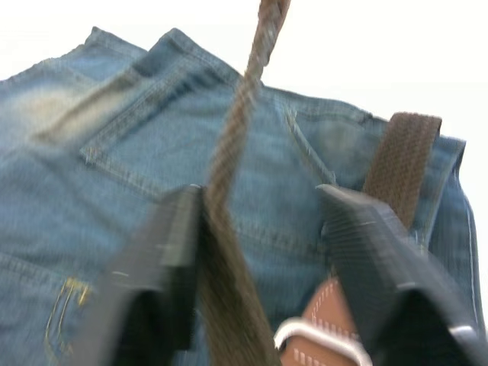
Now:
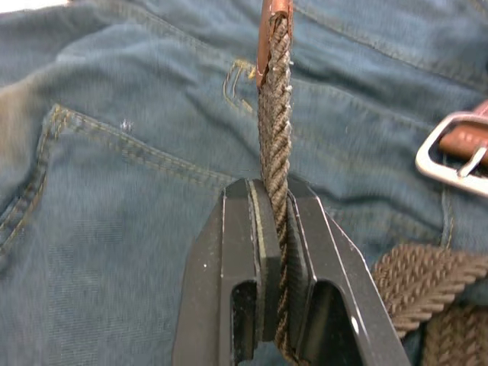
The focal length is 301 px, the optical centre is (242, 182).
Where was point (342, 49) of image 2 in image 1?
hidden
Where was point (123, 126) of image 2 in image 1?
out of view
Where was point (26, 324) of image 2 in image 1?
out of view
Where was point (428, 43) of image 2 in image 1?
[270, 207]
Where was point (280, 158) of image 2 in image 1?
moved
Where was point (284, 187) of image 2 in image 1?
moved
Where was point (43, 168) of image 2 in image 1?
out of view
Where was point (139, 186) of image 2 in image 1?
out of view
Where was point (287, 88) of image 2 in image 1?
moved
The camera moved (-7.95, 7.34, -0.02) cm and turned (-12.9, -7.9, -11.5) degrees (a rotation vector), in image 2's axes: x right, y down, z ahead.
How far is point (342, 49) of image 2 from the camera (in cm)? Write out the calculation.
In image 1: hidden, so can't triangulate
Depth: about 20.4 cm
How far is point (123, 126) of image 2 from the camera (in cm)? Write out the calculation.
In image 1: out of view, so can't triangulate
Depth: about 17.1 cm
